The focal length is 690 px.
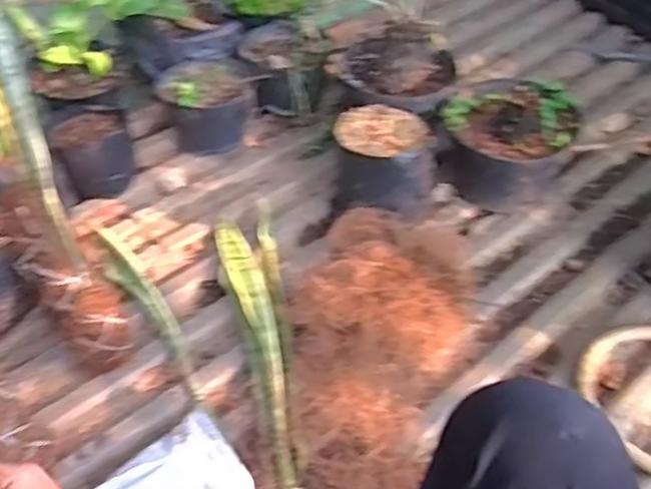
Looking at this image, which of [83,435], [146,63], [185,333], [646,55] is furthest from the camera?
[646,55]

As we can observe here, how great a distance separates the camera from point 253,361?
3.087 feet

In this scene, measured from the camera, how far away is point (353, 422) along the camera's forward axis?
0.81 metres

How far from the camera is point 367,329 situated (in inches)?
35.87

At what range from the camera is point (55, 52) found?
116.0 cm

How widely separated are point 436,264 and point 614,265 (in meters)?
0.30

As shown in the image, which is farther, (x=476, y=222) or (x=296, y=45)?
(x=296, y=45)

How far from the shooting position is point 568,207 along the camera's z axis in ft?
3.89

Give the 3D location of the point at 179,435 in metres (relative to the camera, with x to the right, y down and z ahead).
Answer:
(-0.177, 0.231, 0.841)

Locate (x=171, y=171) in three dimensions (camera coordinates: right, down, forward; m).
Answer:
(-0.269, -0.127, 1.213)

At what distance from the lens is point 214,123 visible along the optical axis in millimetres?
1186

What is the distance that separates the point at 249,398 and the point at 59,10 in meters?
0.75

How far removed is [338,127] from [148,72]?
0.42 meters

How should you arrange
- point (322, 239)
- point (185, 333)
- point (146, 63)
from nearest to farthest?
1. point (185, 333)
2. point (322, 239)
3. point (146, 63)

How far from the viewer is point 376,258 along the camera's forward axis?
982 millimetres

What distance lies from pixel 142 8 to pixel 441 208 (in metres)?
0.60

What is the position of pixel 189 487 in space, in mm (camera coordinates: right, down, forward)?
(-153, 273, 780)

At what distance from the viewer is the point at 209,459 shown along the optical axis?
2.649 feet

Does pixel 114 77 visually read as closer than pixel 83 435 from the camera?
No

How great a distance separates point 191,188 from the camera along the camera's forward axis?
1164 mm

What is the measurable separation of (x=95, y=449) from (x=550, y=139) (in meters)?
0.79

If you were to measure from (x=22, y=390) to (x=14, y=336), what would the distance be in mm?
74

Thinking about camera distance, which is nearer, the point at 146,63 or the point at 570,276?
the point at 570,276
